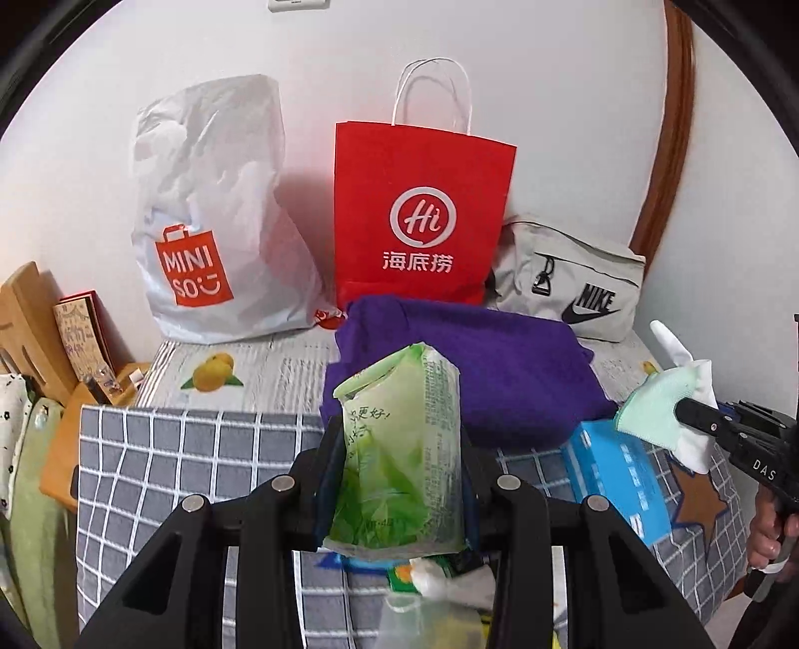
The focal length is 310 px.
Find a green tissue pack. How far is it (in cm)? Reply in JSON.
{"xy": [400, 505], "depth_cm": 8.6}
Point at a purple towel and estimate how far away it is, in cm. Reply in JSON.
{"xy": [528, 382], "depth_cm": 38.0}
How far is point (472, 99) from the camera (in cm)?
35.9
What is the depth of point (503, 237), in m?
0.46
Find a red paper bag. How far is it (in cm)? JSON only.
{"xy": [420, 199], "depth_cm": 35.0}
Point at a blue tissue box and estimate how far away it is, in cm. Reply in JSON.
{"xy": [605, 461], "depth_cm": 23.7}
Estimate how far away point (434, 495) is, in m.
0.09
